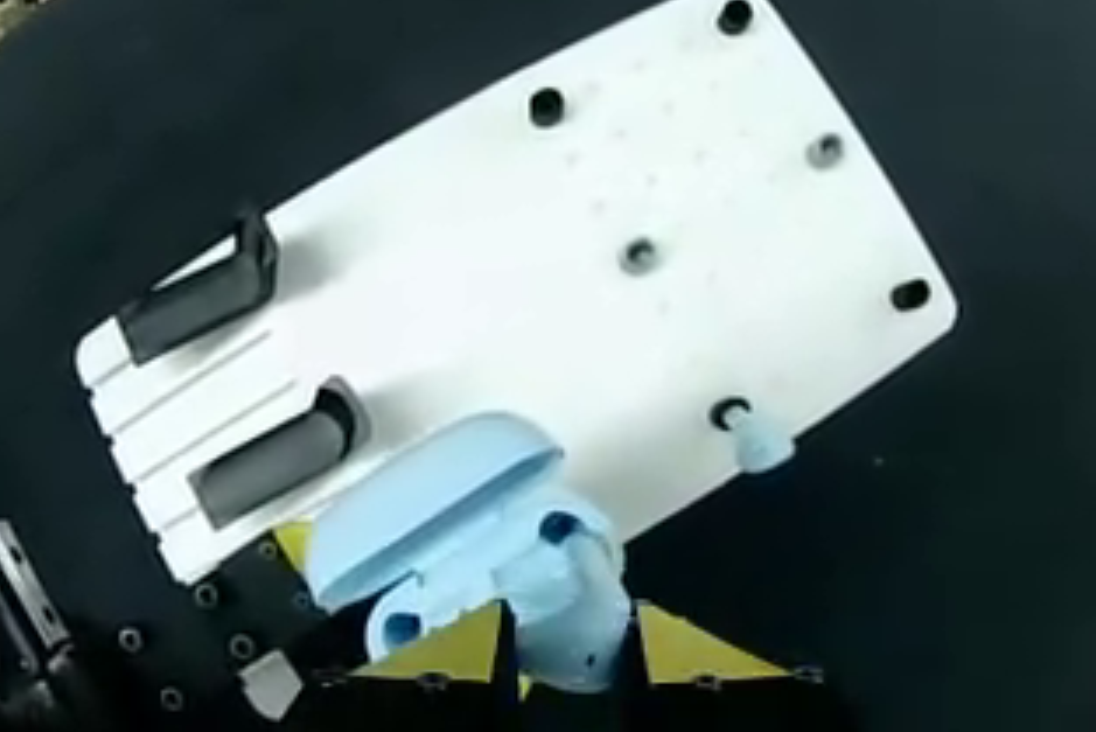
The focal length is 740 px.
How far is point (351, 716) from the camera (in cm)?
7.9
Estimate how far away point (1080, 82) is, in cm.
27.5
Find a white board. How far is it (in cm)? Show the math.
Location: (453, 281)
Edges: (397, 137), (620, 534)
Apparent size = √((620 − 397)² + (534 − 137)²) = 455 px
Actual size ≈ 15.7 cm
Depth = focal length × actual size / apparent size = 740 × 15.7 / 455 = 25.5 cm
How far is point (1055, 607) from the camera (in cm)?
25.2
